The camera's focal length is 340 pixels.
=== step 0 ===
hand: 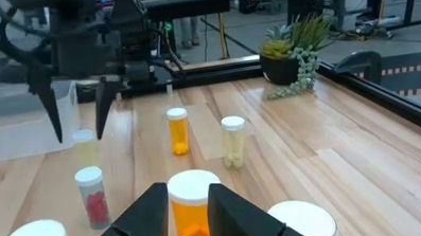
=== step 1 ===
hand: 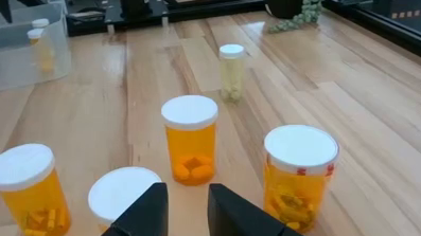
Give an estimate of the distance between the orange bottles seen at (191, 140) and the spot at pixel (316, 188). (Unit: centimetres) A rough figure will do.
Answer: I'd say 10 centimetres.
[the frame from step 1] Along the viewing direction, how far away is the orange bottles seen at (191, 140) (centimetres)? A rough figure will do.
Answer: The orange bottles seen at (191, 140) sits about 27 centimetres away.
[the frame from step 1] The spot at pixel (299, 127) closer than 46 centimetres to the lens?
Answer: Yes.
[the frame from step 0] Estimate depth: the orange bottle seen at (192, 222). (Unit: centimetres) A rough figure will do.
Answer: I'd say 29 centimetres.
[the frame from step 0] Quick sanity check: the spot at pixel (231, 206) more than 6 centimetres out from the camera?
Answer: Yes.
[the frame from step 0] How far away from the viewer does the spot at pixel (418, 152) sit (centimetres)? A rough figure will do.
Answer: That's 47 centimetres.
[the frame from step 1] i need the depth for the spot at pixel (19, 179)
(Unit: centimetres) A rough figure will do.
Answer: I'd say 21 centimetres.
